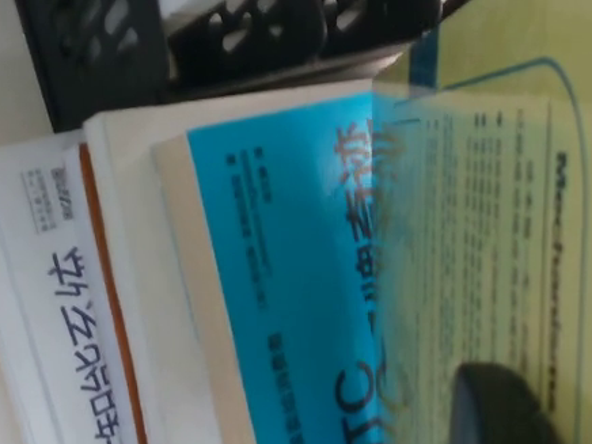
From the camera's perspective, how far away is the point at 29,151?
35.8 cm

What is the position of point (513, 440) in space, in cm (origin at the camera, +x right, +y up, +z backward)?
(2.3, -2.3, -8.9)

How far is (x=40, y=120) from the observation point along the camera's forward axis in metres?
0.388

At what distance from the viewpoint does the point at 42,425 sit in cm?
35.8

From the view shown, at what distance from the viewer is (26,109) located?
0.384 metres

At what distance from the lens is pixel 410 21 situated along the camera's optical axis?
459mm

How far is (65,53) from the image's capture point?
0.351 meters

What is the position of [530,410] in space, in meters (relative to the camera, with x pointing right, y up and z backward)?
(0.027, -0.022, -0.096)

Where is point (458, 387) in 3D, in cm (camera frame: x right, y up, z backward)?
(2.1, -2.2, -11.0)

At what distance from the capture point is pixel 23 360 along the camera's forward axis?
0.355 meters

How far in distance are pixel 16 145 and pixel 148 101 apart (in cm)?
8.9

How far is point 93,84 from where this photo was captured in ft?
1.096

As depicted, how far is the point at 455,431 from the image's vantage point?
112 millimetres
